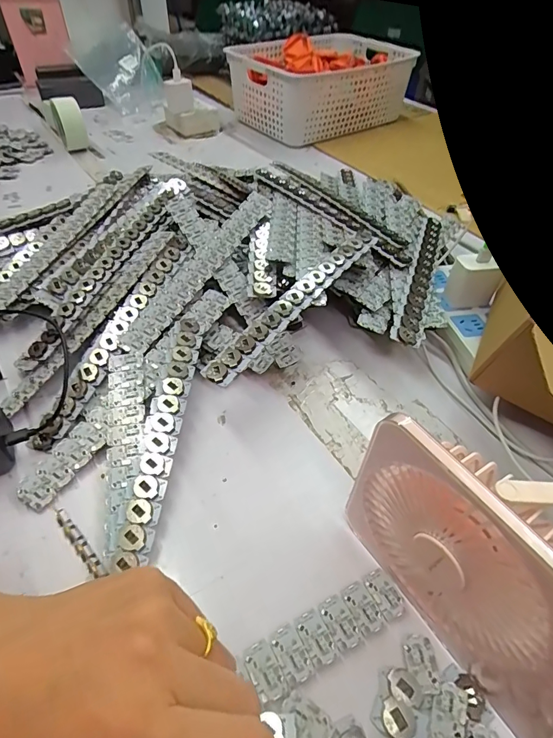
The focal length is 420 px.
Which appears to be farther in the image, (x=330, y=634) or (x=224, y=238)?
(x=224, y=238)

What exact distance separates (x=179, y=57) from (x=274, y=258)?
2.893 feet

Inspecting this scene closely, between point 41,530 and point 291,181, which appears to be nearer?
point 41,530

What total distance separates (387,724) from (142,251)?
18.00 inches

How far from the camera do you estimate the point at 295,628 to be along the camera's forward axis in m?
0.268

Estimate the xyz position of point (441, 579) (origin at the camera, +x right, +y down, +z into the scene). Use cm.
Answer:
(9.4, 12.0, 24.0)

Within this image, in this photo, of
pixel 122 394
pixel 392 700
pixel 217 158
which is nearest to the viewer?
pixel 392 700

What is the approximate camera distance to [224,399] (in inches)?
15.63

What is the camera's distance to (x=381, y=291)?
0.450m

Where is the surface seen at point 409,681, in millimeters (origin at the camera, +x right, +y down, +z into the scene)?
(79, 186, 251)

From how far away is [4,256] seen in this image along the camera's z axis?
1.645 feet

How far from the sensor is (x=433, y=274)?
47.0cm

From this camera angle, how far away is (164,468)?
1.062 ft

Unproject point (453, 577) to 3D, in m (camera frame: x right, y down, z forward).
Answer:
(0.097, 0.114, 0.232)

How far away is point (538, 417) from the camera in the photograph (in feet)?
1.224

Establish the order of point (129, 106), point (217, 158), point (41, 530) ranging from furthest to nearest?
point (129, 106)
point (217, 158)
point (41, 530)

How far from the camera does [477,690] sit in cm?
25.1

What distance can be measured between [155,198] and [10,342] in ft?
0.803

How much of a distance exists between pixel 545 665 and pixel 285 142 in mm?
860

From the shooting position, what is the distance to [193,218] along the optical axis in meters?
0.485

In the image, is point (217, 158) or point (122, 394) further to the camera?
point (217, 158)

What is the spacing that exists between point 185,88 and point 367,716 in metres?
0.952

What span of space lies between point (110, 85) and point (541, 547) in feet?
3.827
